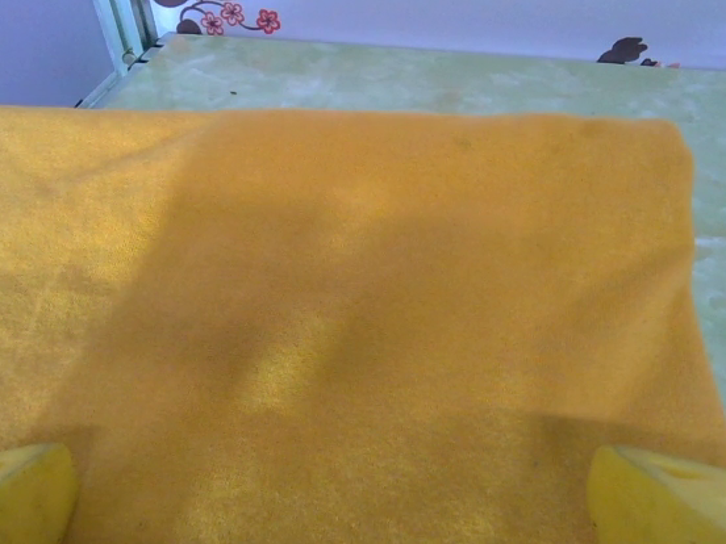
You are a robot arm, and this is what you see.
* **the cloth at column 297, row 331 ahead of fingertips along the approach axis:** 2.4 cm.
